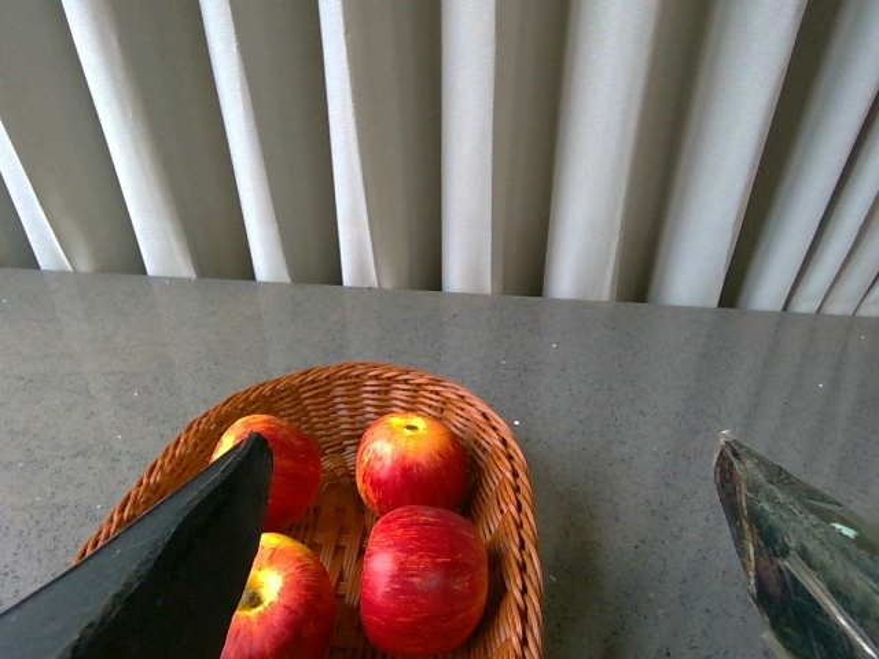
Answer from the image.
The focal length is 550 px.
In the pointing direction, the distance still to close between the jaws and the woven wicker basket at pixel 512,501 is 15.0 cm.
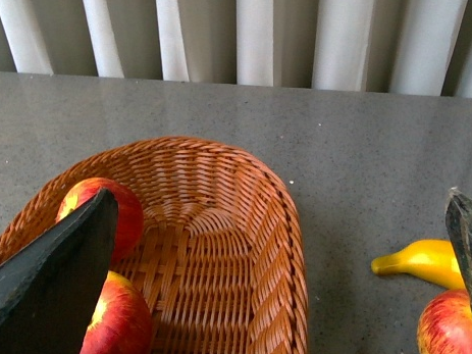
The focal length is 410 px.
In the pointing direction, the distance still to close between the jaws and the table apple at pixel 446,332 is 8.6 cm.
